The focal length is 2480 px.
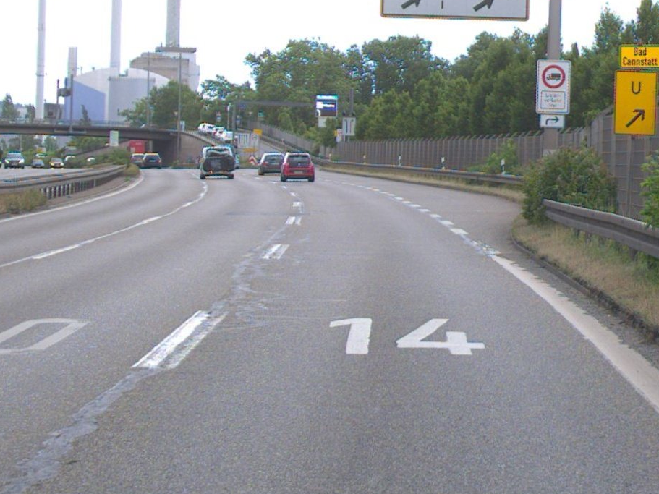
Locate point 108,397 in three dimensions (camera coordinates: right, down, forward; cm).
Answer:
(-134, 91, 1519)

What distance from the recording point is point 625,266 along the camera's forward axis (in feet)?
89.7

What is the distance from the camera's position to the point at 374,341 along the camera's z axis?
1921 centimetres

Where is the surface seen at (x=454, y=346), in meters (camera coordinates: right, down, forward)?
(0.96, 0.76, 19.05)

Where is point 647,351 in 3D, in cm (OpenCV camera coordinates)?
(238, 78, 1851)

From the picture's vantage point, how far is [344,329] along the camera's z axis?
20.7 metres

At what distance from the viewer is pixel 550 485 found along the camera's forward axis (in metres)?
11.3

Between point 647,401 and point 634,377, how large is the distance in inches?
61.5

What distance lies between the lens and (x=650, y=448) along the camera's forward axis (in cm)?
1265

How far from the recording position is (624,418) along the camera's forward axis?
14.2 metres

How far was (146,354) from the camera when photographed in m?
18.4

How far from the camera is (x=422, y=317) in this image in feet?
72.1

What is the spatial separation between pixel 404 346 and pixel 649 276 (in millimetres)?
6298

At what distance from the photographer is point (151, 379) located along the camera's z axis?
54.3 ft
